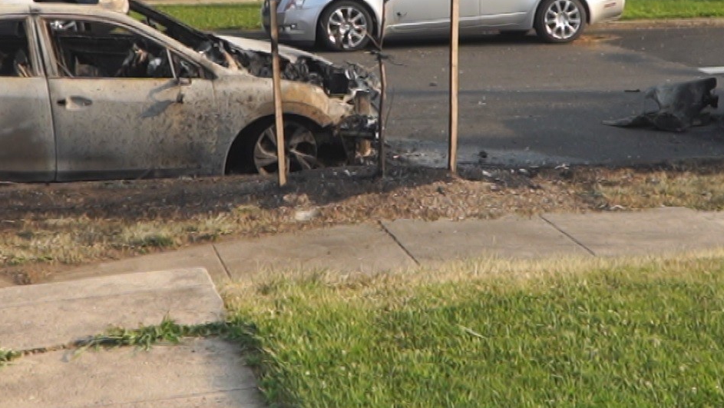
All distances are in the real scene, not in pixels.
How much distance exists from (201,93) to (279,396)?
15.9 ft

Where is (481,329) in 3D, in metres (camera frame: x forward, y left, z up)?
(6.46, -0.55, -0.58)

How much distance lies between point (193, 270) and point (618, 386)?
3.09 meters

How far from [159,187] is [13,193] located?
1.03 metres

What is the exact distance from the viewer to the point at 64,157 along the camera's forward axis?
10120mm

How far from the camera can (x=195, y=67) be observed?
1027 cm

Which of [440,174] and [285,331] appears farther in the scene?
[440,174]

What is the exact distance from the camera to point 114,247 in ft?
29.2

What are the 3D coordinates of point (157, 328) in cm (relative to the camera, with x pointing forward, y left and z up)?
(677, 99, -60)

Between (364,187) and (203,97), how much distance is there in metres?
1.41

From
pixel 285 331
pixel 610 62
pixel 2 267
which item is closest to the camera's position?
pixel 285 331

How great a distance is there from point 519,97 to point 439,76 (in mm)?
1523

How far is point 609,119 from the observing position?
13.4m

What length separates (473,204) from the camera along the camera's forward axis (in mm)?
9702

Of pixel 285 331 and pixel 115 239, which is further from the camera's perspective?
pixel 115 239

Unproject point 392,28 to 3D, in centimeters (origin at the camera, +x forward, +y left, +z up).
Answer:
(1782, -40, 227)

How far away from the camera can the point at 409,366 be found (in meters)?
5.96

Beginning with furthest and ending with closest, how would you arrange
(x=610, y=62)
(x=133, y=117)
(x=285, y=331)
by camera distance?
(x=610, y=62)
(x=133, y=117)
(x=285, y=331)

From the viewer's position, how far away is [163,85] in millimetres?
10184

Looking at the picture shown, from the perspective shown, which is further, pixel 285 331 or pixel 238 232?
pixel 238 232

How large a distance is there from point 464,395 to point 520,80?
10.4 m

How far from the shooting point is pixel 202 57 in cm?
1031

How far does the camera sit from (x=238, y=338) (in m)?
6.63
